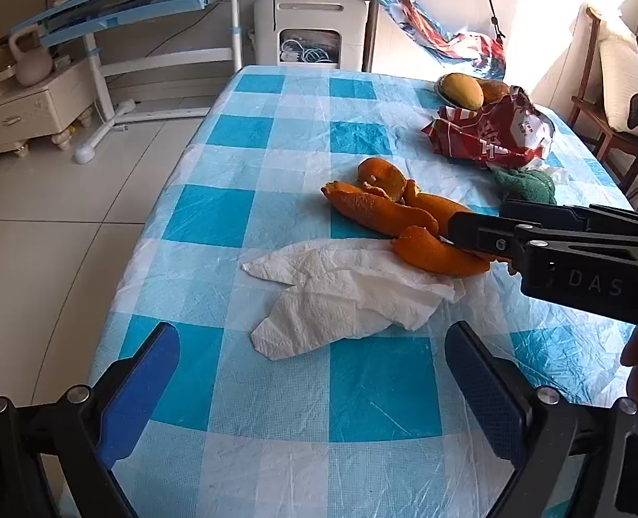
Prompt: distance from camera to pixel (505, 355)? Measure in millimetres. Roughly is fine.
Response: 163

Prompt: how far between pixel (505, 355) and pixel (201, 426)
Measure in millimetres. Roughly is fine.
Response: 164

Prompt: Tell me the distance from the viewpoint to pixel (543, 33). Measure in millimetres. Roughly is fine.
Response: 777

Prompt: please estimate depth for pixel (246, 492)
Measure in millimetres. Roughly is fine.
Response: 115

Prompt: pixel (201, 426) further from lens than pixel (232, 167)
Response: no

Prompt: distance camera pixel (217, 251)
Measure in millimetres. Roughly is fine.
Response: 199

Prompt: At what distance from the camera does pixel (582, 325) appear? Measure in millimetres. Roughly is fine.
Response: 173

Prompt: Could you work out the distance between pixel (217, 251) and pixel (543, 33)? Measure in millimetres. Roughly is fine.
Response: 1321

